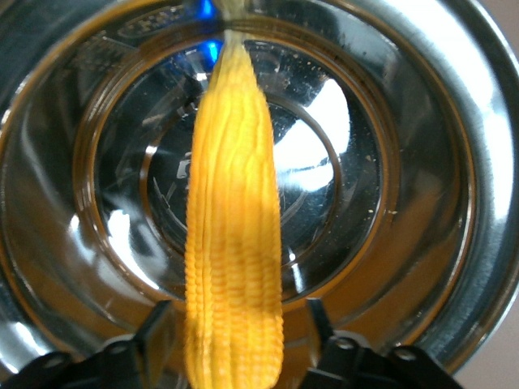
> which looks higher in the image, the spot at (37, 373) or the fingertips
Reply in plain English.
In the image, the fingertips appear higher than the spot at (37, 373).
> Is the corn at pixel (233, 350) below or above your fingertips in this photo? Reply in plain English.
The corn at pixel (233, 350) appears below the fingertips in the photo.
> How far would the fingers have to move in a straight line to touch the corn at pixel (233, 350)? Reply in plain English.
The separation between the fingertips and the corn at pixel (233, 350) measures 0.021 metres.
